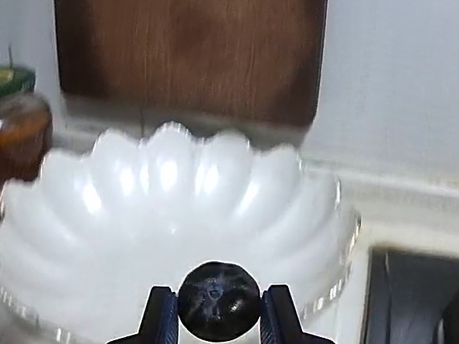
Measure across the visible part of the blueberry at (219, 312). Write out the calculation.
Real span ≈ 2.2 cm
Endpoints: (219, 262), (219, 342)
Span in pixels = 342 - 262 = 80 px
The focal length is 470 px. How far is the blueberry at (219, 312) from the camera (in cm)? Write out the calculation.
Depth = focal length × real span / span in pixels = 470 × 2.2 / 80 = 12.9 cm
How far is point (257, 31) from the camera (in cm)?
38.9
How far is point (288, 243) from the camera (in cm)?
39.8
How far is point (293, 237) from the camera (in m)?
0.40
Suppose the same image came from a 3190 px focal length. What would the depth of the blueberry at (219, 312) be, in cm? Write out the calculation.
Depth = focal length × real span / span in pixels = 3190 × 2.2 / 80 = 87.7 cm
